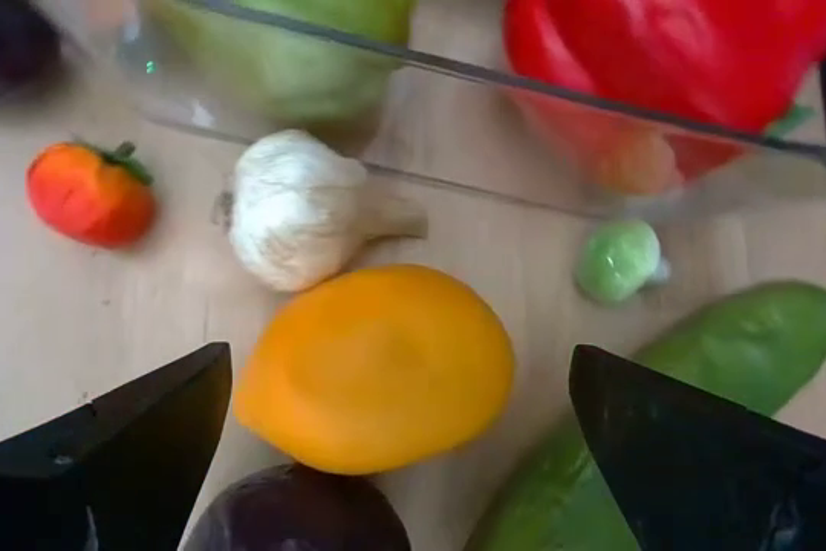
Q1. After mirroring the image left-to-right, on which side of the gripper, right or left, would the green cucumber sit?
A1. left

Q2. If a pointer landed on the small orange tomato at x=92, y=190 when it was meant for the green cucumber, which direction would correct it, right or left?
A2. right

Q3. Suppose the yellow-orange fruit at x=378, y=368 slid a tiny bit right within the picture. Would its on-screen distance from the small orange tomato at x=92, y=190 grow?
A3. yes

